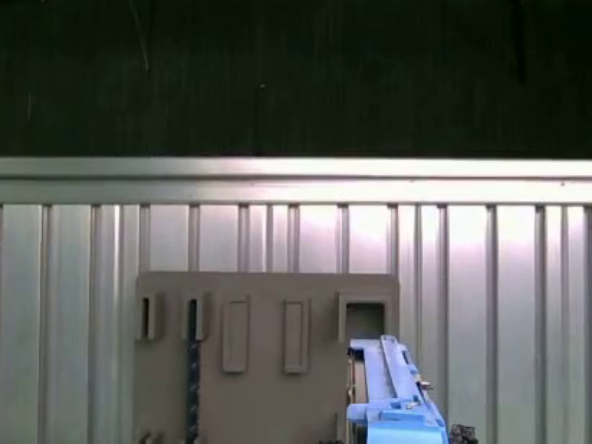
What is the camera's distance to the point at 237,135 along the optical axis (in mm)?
1294

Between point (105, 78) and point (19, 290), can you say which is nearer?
point (19, 290)

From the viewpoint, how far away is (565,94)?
4.014 ft

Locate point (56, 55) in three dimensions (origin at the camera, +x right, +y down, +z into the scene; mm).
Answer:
(-538, -377, 1347)

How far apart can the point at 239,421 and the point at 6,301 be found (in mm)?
209

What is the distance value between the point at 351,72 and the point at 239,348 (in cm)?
95.2

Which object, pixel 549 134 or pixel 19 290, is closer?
pixel 19 290

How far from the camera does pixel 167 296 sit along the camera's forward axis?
45.3 cm

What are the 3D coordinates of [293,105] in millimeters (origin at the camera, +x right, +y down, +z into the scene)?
(-3, -260, 1283)

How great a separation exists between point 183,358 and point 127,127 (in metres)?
0.972

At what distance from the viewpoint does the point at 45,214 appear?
48.0 centimetres

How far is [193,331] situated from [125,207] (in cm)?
11.7

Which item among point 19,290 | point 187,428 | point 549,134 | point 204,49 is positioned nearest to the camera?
point 187,428

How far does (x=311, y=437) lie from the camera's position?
439 millimetres

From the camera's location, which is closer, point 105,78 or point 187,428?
point 187,428

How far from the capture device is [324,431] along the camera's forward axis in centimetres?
43.9

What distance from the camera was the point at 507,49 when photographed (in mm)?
1241

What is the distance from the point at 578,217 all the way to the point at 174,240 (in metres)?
0.325

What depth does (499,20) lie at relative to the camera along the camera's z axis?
124.6 cm

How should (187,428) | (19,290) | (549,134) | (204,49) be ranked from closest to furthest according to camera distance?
(187,428), (19,290), (549,134), (204,49)

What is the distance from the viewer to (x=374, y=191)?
17.83 inches

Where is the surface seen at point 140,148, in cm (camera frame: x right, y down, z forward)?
(-34.6, -16.4, 131.9)

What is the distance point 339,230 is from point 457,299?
10.9cm
